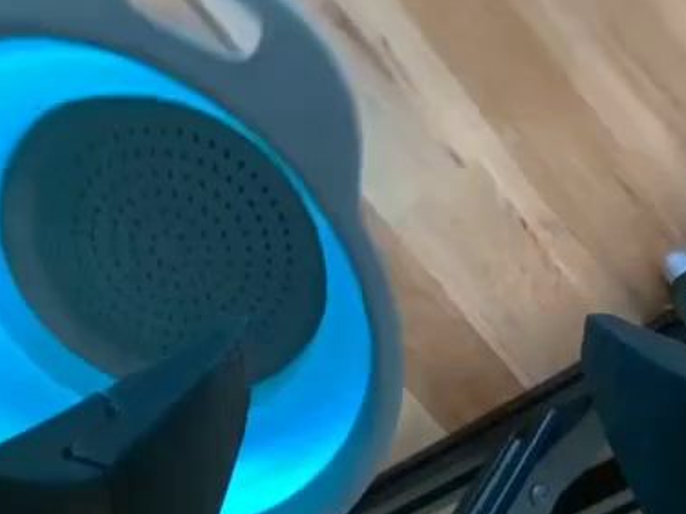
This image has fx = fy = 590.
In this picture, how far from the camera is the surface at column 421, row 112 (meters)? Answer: around 0.215 m
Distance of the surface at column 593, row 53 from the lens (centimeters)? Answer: around 19.8 cm
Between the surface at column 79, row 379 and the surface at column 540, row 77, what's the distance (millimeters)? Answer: around 228 mm
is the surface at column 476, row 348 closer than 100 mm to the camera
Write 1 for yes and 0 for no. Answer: 0
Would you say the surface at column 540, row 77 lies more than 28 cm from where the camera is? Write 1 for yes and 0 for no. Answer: 0
